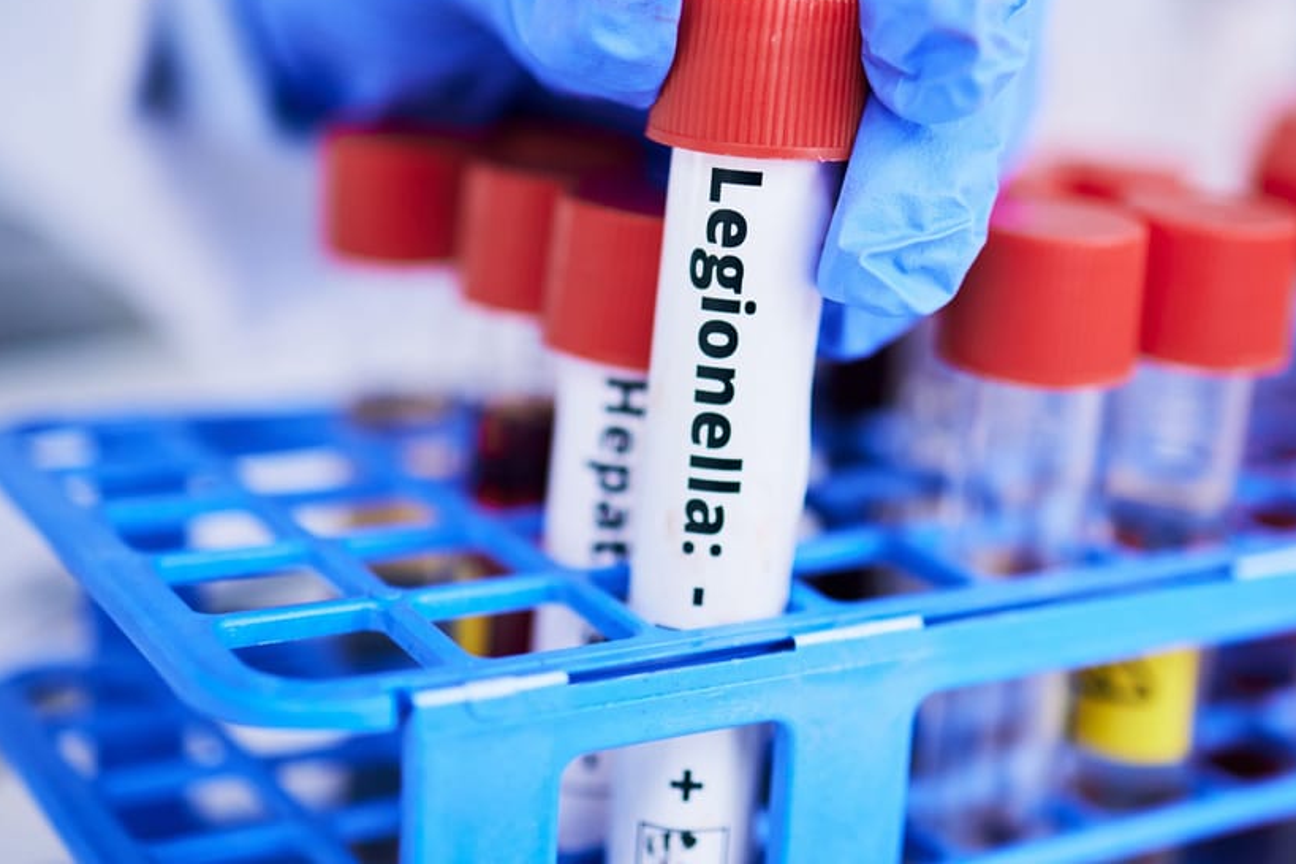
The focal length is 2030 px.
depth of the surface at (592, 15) 6.6in
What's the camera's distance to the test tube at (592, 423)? 7.3in
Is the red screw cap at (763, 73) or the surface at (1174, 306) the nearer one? the red screw cap at (763, 73)
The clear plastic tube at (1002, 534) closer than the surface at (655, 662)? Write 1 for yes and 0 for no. 0
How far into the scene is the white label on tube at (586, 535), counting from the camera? 7.4in
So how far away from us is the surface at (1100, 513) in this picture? 8.6in
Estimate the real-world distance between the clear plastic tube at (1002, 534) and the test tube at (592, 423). 1.9in
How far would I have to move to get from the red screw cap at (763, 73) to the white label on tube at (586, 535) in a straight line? 1.9in
